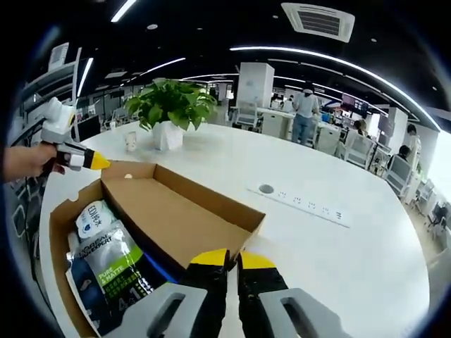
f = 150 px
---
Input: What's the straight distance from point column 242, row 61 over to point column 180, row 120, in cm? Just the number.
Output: 546.1
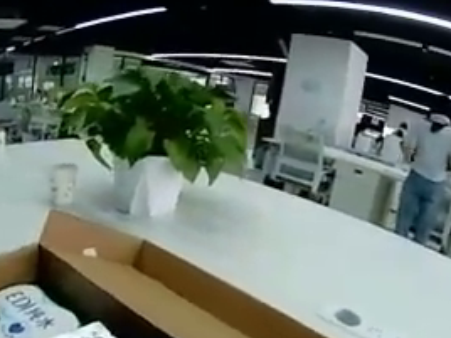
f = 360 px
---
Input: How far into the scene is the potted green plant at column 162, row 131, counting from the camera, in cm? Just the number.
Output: 63.9
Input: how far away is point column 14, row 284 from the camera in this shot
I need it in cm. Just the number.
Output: 29.5
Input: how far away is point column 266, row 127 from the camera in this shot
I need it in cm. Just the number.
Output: 597.2
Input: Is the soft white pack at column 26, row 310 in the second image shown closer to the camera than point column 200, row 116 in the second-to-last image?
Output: Yes
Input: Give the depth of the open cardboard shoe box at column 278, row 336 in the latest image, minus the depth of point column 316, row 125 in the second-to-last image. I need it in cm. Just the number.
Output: -201.2
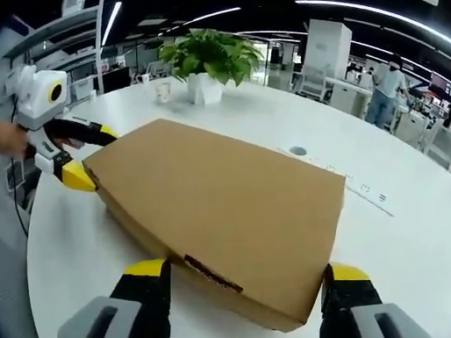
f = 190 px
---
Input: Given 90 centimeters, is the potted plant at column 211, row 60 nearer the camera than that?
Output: Yes
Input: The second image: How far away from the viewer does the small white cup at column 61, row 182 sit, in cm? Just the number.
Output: 71.1
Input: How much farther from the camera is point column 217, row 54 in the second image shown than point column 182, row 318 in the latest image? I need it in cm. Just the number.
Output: 598.8
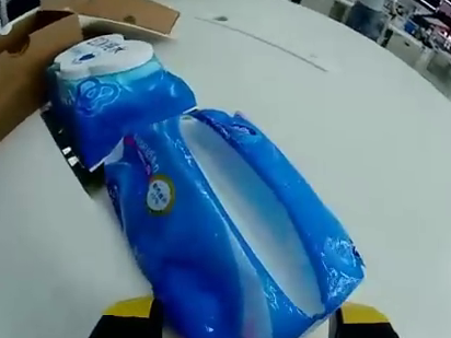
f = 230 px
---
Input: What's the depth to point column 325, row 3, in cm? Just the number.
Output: 214.8
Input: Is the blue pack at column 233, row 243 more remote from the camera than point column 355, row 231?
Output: No
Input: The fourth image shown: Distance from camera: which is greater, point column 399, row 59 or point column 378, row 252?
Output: point column 399, row 59
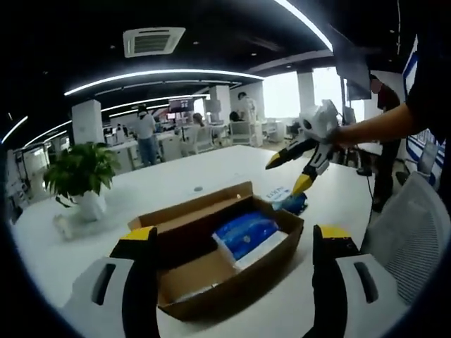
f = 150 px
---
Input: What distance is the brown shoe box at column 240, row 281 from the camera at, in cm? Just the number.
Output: 17.2
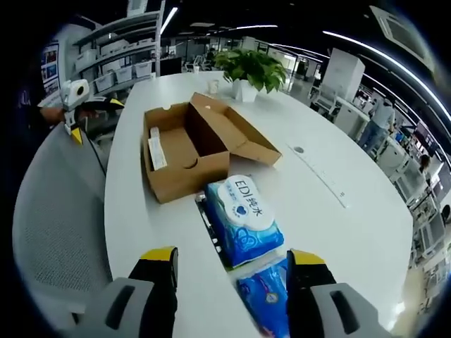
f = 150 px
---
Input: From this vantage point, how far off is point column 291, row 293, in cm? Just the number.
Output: 6.3
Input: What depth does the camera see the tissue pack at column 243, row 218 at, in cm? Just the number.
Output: 20.7
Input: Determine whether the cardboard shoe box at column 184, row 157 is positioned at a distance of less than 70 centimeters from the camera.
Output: Yes
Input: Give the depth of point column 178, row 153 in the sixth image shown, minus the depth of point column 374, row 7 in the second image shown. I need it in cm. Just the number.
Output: -316.4
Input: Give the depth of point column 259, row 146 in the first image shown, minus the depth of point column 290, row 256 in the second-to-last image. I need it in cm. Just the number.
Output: 44.0
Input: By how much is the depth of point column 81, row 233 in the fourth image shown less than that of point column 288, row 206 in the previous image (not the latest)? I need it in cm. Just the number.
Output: 24.6
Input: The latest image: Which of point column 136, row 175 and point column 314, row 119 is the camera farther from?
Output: point column 314, row 119
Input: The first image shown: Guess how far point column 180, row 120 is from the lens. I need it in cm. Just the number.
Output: 48.1
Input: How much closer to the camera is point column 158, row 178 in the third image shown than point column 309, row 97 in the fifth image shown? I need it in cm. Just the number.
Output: 411.2
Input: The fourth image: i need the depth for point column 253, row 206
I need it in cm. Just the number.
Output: 8.9
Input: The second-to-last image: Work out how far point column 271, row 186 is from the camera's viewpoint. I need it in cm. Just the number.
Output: 58.0
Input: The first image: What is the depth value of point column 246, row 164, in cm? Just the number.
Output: 50.4
